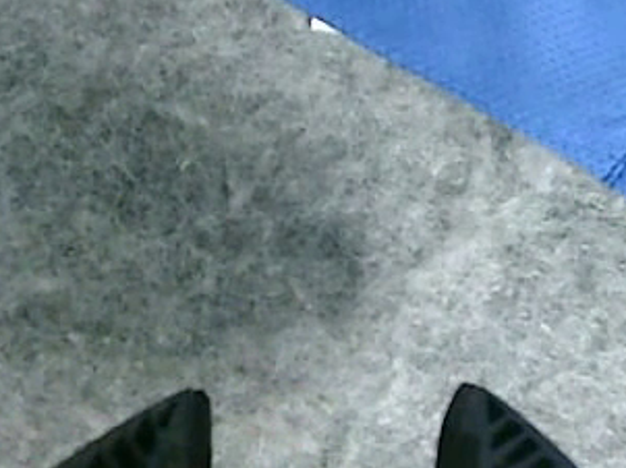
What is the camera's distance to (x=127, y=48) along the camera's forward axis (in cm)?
16.0

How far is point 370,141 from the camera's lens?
16.1 cm

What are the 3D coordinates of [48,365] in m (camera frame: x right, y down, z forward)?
(-0.043, 0.022, 0.153)

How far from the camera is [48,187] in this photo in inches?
6.15

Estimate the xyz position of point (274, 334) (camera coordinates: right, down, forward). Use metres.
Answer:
(-0.006, 0.017, 0.156)

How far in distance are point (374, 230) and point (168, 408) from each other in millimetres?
54

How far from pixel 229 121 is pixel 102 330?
0.134ft

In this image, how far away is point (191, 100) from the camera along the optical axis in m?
0.159

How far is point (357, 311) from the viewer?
0.517ft

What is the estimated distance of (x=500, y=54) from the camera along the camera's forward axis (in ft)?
0.510

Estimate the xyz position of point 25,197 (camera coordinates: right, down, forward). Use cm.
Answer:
(-4.8, -0.6, 15.6)

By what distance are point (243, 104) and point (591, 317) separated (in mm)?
69

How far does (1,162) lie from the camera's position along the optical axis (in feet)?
0.512

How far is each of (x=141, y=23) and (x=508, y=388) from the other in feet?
0.287

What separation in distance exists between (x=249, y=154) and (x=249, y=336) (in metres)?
0.031

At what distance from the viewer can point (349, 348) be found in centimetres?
15.7

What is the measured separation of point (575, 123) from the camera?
0.508ft
